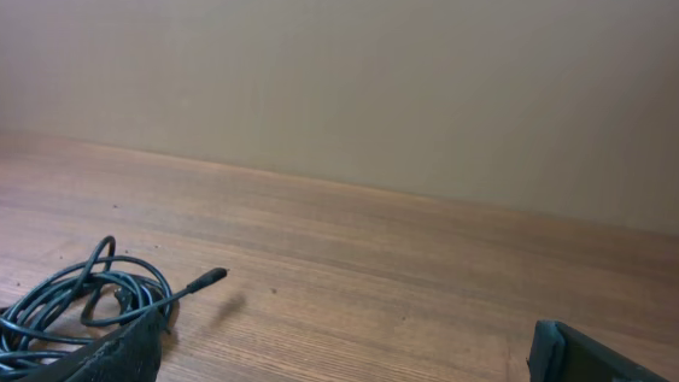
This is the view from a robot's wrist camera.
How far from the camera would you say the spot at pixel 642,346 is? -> around 13.7 in
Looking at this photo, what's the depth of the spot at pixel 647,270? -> around 18.1 in
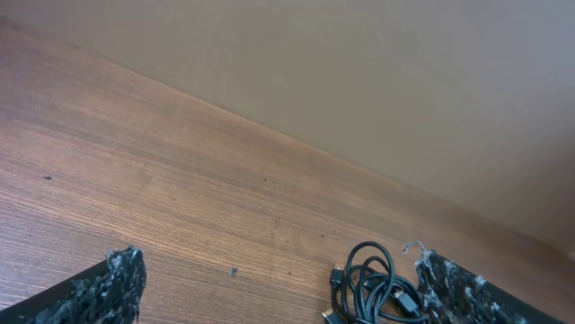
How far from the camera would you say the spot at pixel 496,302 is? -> around 2.6 in
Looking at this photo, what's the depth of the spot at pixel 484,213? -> around 30.6 in
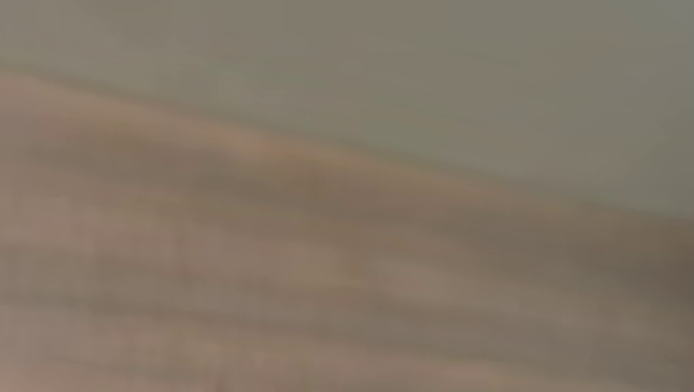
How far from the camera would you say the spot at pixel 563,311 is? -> around 24.8 in
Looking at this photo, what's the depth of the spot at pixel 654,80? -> around 28.3 in
